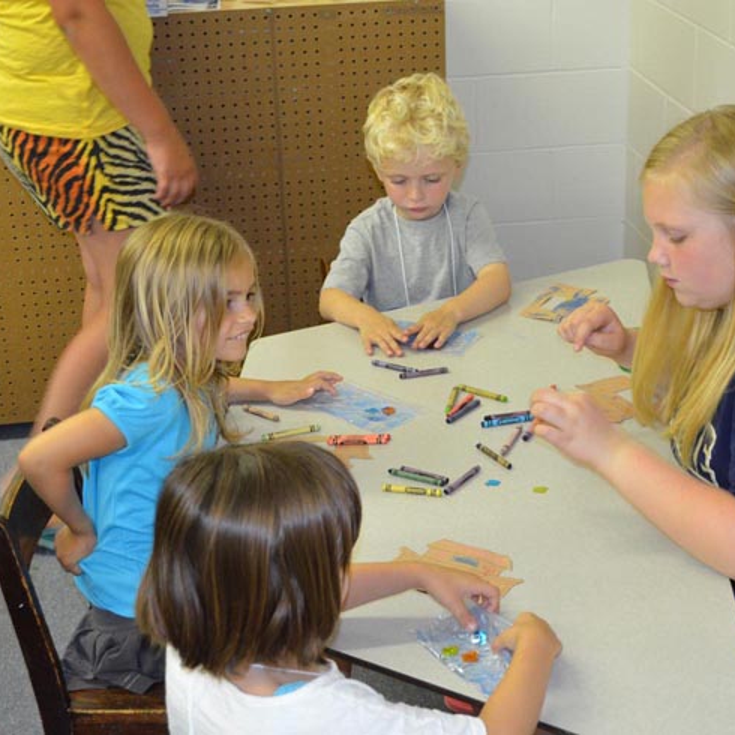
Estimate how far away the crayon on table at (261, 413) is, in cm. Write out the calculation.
Endpoints: (242, 407), (279, 419)
Physical size ~ 6.5 cm
Apparent size = sqrt((279 - 242)**2 + (419 - 407)**2) = 39 px
Focal length ~ 1320 px
Distance = focal length * physical size / apparent size = 1320 * 6.5 / 39 = 220.0 cm
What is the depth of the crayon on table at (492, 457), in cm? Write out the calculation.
Endpoints: (476, 443), (512, 468)
Physical size ~ 6.7 cm
Apparent size = sqrt((512 - 476)**2 + (468 - 443)**2) = 44 px
Distance = focal length * physical size / apparent size = 1320 * 6.7 / 44 = 201.0 cm
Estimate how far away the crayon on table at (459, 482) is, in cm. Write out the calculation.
Endpoints: (443, 493), (480, 465)
Physical size ~ 6.8 cm
Apparent size = sqrt((480 - 443)**2 + (493 - 465)**2) = 46 px
Distance = focal length * physical size / apparent size = 1320 * 6.8 / 46 = 195.1 cm
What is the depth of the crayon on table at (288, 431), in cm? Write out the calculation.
Endpoints: (262, 438), (320, 427)
Physical size ~ 9.5 cm
Apparent size = sqrt((320 - 262)**2 + (438 - 427)**2) = 59 px
Distance = focal length * physical size / apparent size = 1320 * 9.5 / 59 = 212.5 cm
